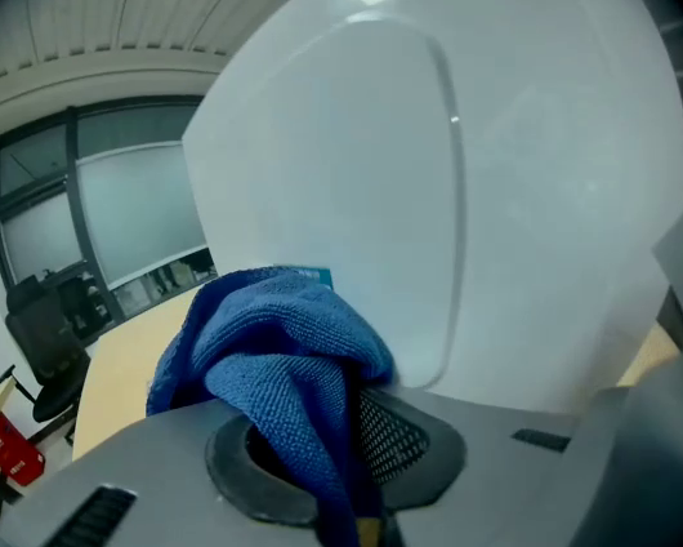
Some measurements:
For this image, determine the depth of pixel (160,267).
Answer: Around 1616mm.
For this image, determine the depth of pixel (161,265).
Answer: Around 1610mm.
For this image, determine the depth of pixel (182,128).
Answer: Around 1575mm.
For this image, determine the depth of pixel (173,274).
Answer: Around 1746mm.
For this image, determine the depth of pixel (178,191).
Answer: Around 1661mm.
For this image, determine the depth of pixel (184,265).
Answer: Around 1849mm.
